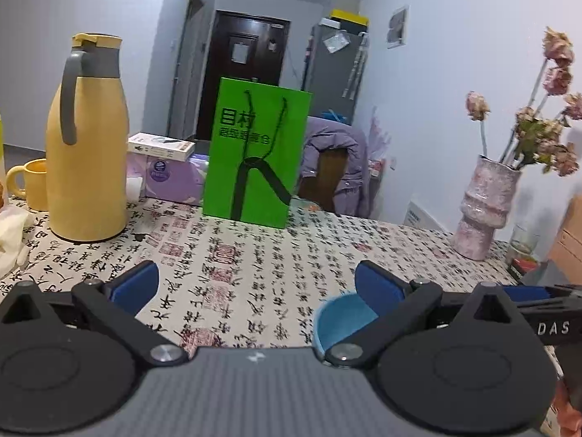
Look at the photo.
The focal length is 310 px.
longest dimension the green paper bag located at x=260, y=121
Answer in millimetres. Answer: 272
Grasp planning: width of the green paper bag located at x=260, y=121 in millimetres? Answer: 176
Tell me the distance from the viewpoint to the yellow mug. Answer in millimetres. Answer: 493
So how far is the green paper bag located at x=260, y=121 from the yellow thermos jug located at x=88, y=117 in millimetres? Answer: 309
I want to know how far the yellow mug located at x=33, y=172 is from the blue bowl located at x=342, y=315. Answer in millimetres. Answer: 594
